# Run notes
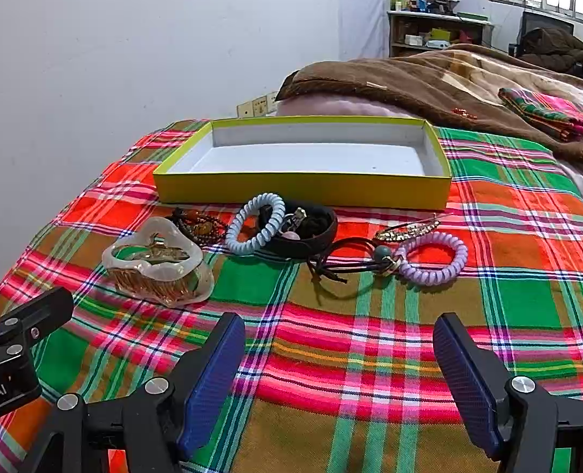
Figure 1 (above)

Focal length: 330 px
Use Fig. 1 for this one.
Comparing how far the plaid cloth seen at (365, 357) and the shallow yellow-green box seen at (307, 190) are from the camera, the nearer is the plaid cloth.
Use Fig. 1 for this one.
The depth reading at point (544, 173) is 30cm.
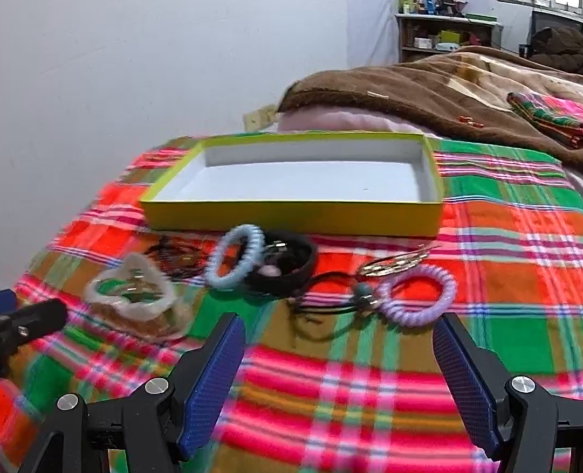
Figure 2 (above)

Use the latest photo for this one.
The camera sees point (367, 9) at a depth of 165cm.
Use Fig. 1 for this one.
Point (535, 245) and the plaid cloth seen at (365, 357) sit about 17cm from each other.
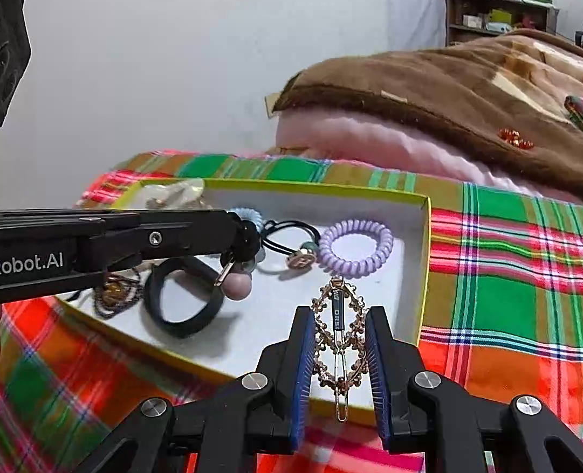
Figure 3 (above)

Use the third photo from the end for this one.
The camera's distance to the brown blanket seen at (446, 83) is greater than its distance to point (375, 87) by 9cm.
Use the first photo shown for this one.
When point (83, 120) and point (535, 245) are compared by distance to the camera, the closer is point (535, 245).
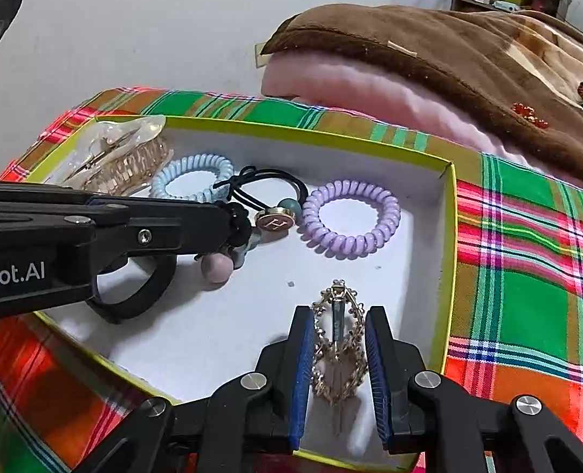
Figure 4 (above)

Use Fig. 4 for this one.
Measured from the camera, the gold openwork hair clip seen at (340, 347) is 13cm away.
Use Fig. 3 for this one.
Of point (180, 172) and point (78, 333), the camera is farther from point (180, 172).
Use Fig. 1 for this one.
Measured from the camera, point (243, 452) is 13cm away.
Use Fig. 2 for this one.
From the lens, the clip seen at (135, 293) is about 21cm away.
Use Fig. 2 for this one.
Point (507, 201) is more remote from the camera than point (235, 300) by 5cm.
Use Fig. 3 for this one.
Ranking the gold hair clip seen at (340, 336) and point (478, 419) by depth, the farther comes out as the gold hair clip seen at (340, 336).
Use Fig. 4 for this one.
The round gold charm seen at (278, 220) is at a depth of 17cm.
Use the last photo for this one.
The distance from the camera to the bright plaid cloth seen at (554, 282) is 14cm.
